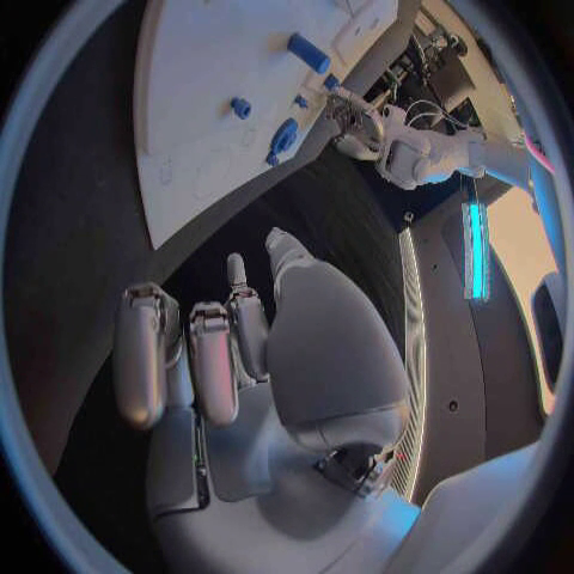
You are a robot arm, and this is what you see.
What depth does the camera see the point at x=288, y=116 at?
About 0.203 m.
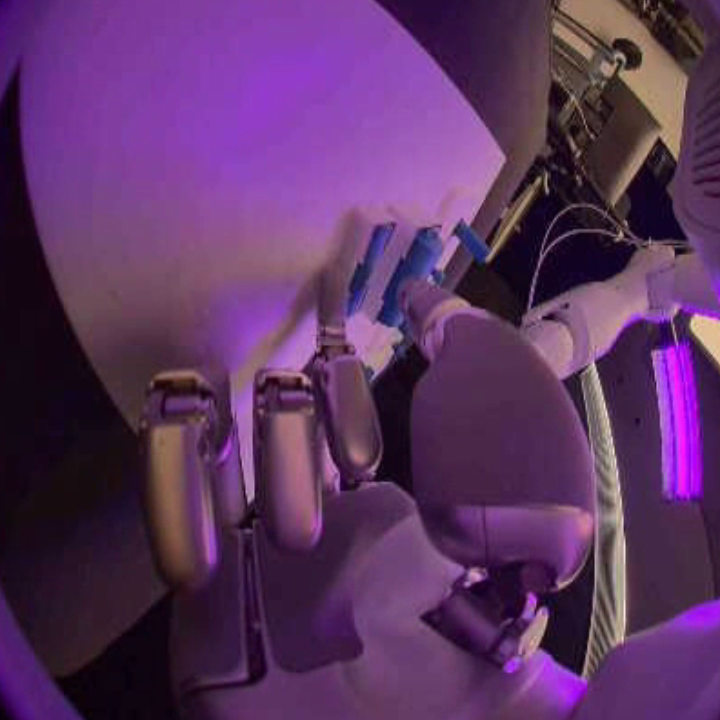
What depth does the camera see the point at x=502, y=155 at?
About 0.225 m.
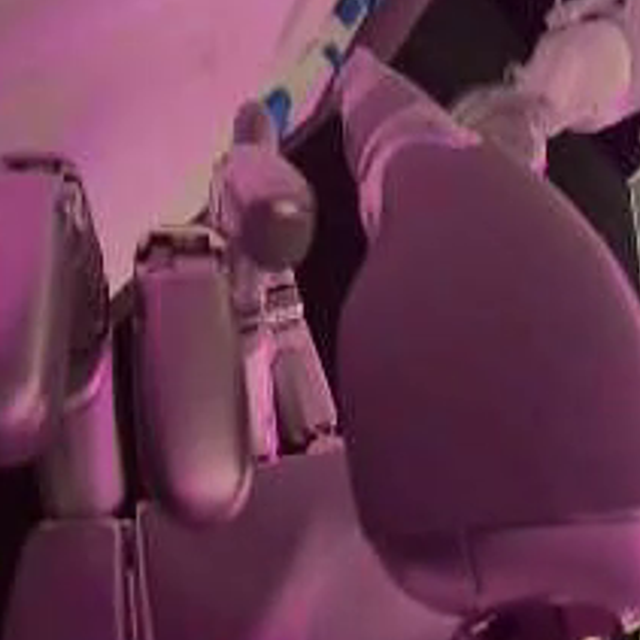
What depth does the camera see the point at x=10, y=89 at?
About 0.100 m.
